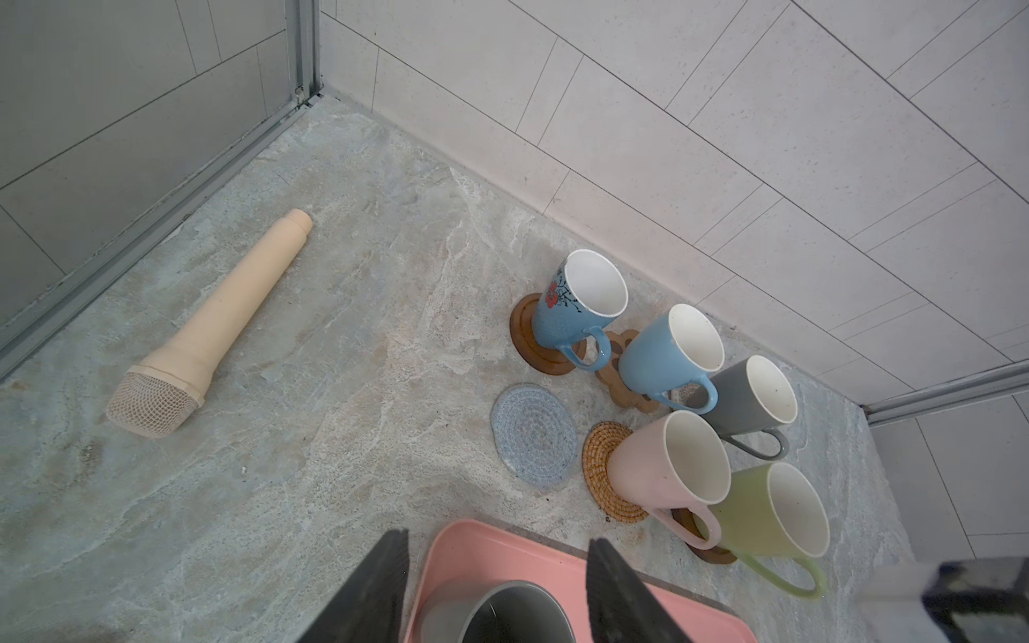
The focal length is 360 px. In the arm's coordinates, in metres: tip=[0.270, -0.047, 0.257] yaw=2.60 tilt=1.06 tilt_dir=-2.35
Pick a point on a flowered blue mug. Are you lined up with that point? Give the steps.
Flowered blue mug: at (574, 311)
Going straight down, the gripper lands at: (368, 570)
Gap right in the picture ≈ 0.156 m
Gap up in the picture ≈ 0.215 m
Picture right, in the arm's axes = (cos(yaw), sin(yaw)) = (cos(2.60), sin(2.60)) = (-0.857, 0.516)
Picture up, in the arm's axes = (-sin(yaw), cos(yaw)) = (-0.516, -0.857)
Move = gap right × picture right + gap up × picture up = 0.156 × (-0.857, 0.516) + 0.215 × (-0.516, -0.857) = (-0.245, -0.104) m
New position = tip + move = (0.270, -0.047) + (-0.245, -0.104) = (0.025, -0.151) m
Distance to move = √((-0.245)² + (-0.104)²) = 0.266 m
Lined up (within 0.02 m)? 0.266 ≥ 0.02, so no
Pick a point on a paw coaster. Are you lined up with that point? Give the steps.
Paw coaster: at (614, 381)
Going straight down, the gripper lands at: (368, 570)
Gap right in the picture ≈ 0.280 m
Gap up in the picture ≈ 0.204 m
Picture right, in the arm's axes = (cos(yaw), sin(yaw)) = (cos(2.60), sin(2.60)) = (-0.857, 0.516)
Picture up, in the arm's axes = (-sin(yaw), cos(yaw)) = (-0.516, -0.857)
Move = gap right × picture right + gap up × picture up = 0.280 × (-0.857, 0.516) + 0.204 × (-0.516, -0.857) = (-0.345, -0.030) m
New position = tip + move = (0.270, -0.047) + (-0.345, -0.030) = (-0.075, -0.077) m
Distance to move = √((-0.345)² + (-0.030)²) = 0.346 m
Lined up (within 0.02 m)? 0.346 ≥ 0.02, so no
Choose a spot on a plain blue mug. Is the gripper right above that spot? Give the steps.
Plain blue mug: at (662, 357)
Going straight down, the gripper lands at: (368, 570)
Gap right in the picture ≈ 0.284 m
Gap up in the picture ≈ 0.198 m
Picture right, in the arm's axes = (cos(yaw), sin(yaw)) = (cos(2.60), sin(2.60)) = (-0.857, 0.516)
Picture up, in the arm's axes = (-sin(yaw), cos(yaw)) = (-0.516, -0.857)
Move = gap right × picture right + gap up × picture up = 0.284 × (-0.857, 0.516) + 0.198 × (-0.516, -0.857) = (-0.346, -0.023) m
New position = tip + move = (0.270, -0.047) + (-0.346, -0.023) = (-0.076, -0.070) m
Distance to move = √((-0.346)² + (-0.023)²) = 0.347 m
Lined up (within 0.02 m)? 0.347 ≥ 0.02, so no
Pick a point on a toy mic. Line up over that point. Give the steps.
Toy mic: at (212, 328)
Going straight down, the gripper lands at: (368, 570)
Gap right in the picture ≈ -0.155 m
Gap up in the picture ≈ 0.159 m
Picture right, in the arm's axes = (cos(yaw), sin(yaw)) = (cos(2.60), sin(2.60)) = (-0.857, 0.516)
Picture up, in the arm's axes = (-sin(yaw), cos(yaw)) = (-0.516, -0.857)
Move = gap right × picture right + gap up × picture up = -0.155 × (-0.857, 0.516) + 0.159 × (-0.516, -0.857) = (0.051, -0.216) m
New position = tip + move = (0.270, -0.047) + (0.051, -0.216) = (0.321, -0.263) m
Distance to move = √(0.051² + (-0.216)²) = 0.222 m
Lined up before moving (within 0.02 m)? 0.222 ≥ 0.02, so no
